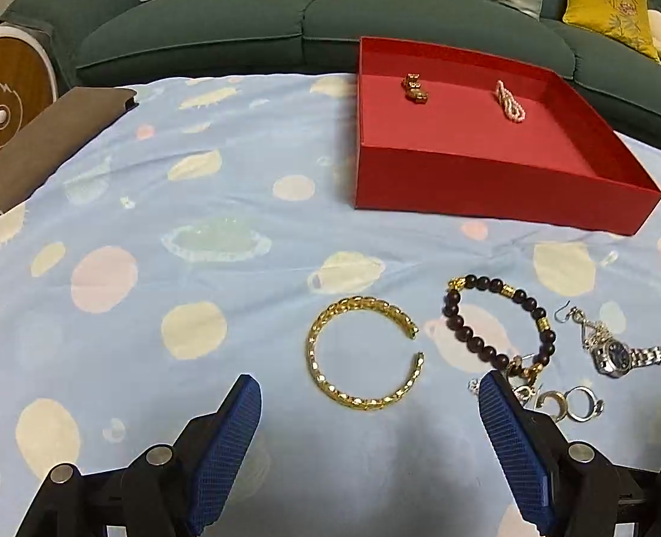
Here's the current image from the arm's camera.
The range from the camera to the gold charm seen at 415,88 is 349 millimetres.
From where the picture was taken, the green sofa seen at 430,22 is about 719 millimetres away.
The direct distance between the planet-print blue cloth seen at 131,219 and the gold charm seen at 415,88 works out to 297 millimetres.
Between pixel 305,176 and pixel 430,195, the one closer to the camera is pixel 430,195.
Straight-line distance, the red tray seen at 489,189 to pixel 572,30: 1119 millimetres.
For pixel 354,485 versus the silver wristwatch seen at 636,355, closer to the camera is pixel 354,485.
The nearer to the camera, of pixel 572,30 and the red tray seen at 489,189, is the red tray seen at 489,189.
